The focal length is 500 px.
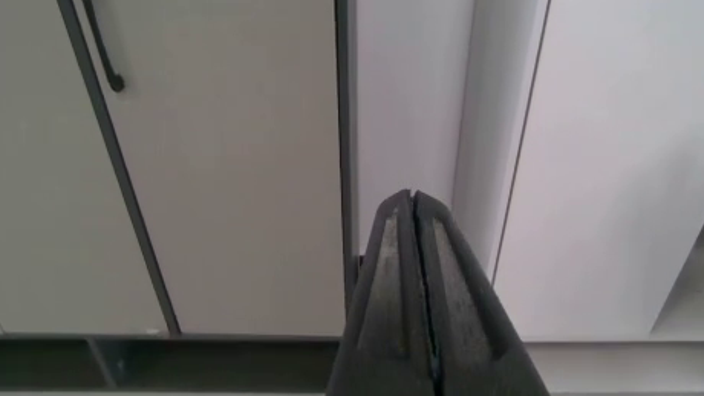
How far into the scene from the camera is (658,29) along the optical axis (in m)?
0.449

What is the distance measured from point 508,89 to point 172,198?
14.94 inches

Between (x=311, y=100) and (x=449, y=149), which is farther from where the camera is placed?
(x=449, y=149)

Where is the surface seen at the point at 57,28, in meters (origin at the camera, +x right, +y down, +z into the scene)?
(-0.264, -0.152, 0.467)

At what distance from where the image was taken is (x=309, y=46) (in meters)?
0.464

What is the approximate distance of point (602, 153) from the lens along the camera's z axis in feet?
1.708

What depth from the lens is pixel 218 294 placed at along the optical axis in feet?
2.122

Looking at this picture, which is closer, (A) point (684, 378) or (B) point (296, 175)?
(B) point (296, 175)

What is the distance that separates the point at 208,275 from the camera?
62.8 cm

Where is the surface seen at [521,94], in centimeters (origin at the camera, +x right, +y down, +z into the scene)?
(16.4, -10.1, 49.0)

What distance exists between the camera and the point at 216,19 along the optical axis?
0.455m

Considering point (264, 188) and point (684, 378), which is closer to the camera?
point (264, 188)

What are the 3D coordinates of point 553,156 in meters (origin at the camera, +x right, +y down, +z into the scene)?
(0.211, -0.043, 0.524)

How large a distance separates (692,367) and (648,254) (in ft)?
1.103

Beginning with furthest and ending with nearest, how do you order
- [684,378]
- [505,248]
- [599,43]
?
[684,378] → [505,248] → [599,43]

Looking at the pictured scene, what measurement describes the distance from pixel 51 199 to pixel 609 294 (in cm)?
68.6

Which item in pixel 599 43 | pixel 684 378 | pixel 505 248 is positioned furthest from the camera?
pixel 684 378

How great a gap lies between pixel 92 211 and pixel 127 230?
42 millimetres

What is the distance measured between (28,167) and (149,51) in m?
0.206

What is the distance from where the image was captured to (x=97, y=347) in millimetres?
717

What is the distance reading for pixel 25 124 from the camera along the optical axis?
52.4cm

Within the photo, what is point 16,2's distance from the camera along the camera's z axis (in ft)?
1.505

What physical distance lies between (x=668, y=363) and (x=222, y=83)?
2.621 feet
